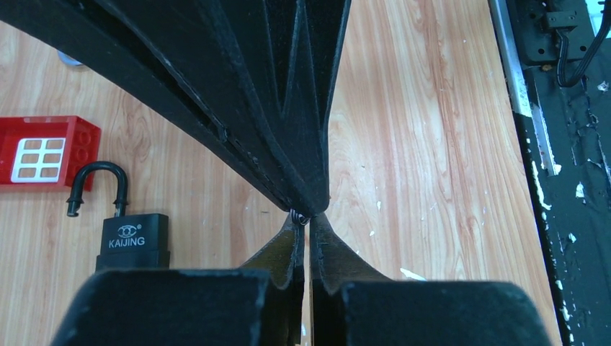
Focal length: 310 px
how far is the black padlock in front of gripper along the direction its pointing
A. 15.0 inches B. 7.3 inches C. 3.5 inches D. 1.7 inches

D. 1.7 inches

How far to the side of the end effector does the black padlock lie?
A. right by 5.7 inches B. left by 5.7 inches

B. left by 5.7 inches

